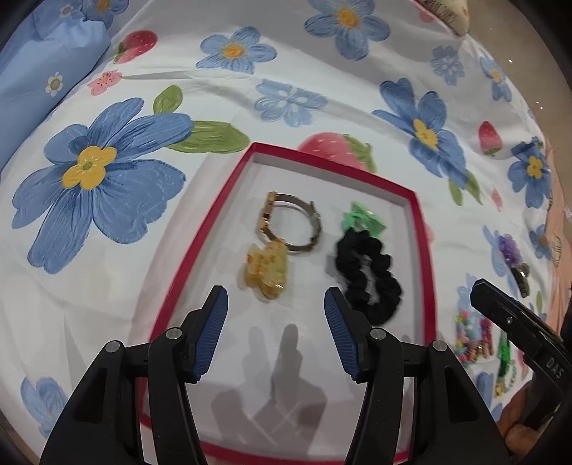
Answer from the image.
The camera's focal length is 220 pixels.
Operator: What is the distance between pixel [325, 323] and pixel [228, 350], measured point to point (cm)? Answer in a sentence.
Robot: My estimate is 7.9 centimeters.
Operator: What is the distance between pixel [425, 102] and pixel [392, 96], measured point to point (cm)? Answer in a sentence.
Robot: My estimate is 9.9 centimeters.
Operator: What is the distance between pixel [184, 329] and pixel [352, 336], measured point to point (cm)? Answer in a sentence.
Robot: My estimate is 6.8 centimeters.
Operator: Which has the larger distance to the camera, pixel [352, 336] or pixel [228, 350]? Answer in a sentence.
Robot: Pixel [228, 350], it's more distant.
